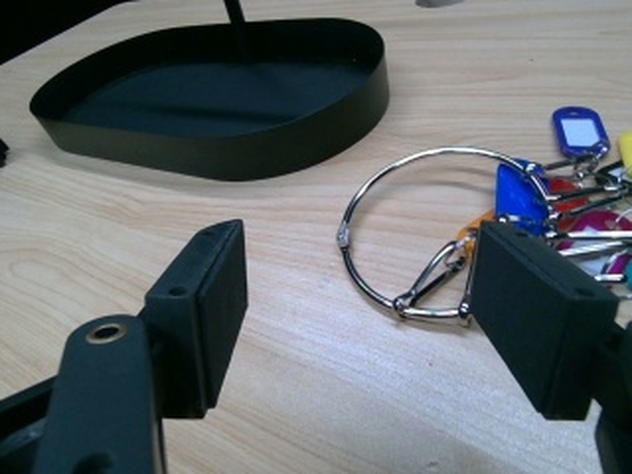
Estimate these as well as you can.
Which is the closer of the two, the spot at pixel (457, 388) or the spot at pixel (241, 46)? the spot at pixel (457, 388)
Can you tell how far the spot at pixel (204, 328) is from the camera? 74 mm
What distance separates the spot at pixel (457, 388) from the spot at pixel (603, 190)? 99 mm
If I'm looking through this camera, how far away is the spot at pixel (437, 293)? 159 mm
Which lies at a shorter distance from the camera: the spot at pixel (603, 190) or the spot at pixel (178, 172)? the spot at pixel (603, 190)
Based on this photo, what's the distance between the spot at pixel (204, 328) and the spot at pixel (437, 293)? 107 mm
